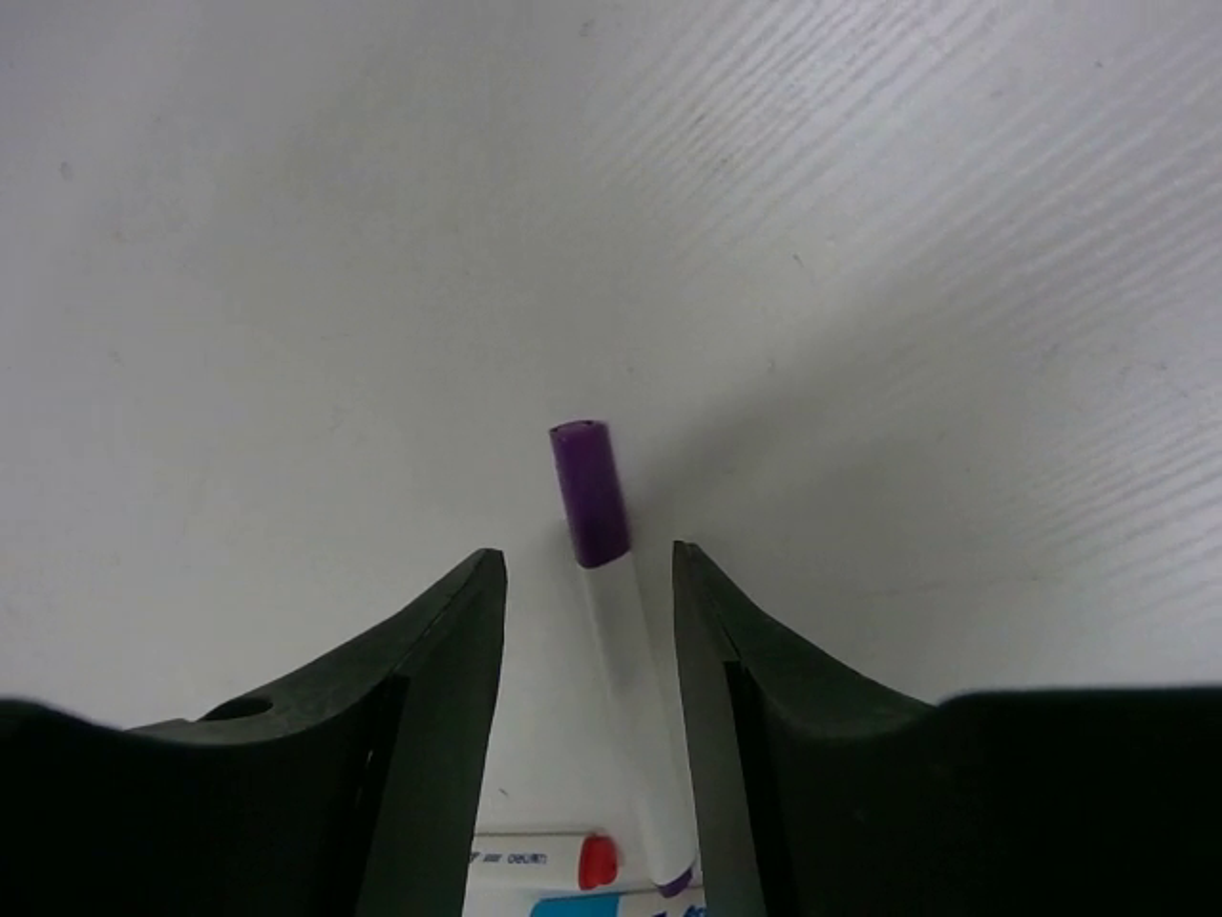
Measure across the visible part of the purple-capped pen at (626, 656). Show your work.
True size ≈ 1.2 cm
Edge pixels: (602, 662), (649, 652)
Size in pixels = √((649 - 602)² + (662 - 652)²) = 48 px
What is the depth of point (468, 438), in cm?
17.7
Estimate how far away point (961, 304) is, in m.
0.135
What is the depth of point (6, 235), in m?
0.206
